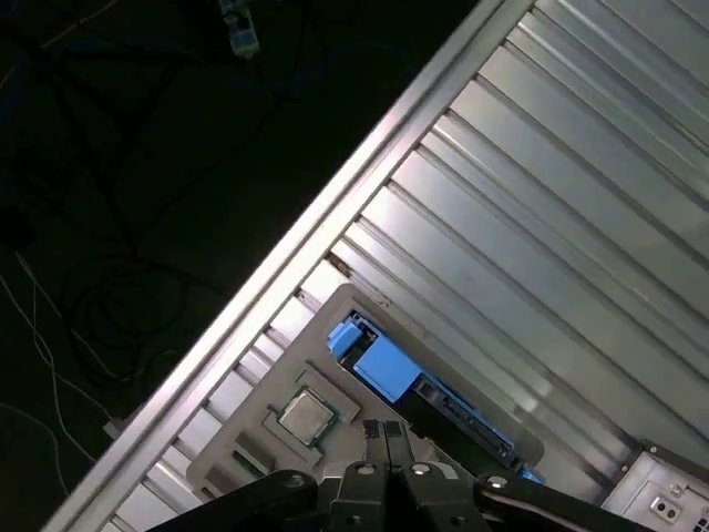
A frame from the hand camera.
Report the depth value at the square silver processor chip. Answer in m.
roughly 0.341 metres
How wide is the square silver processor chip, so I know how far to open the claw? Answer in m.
roughly 0.034 metres
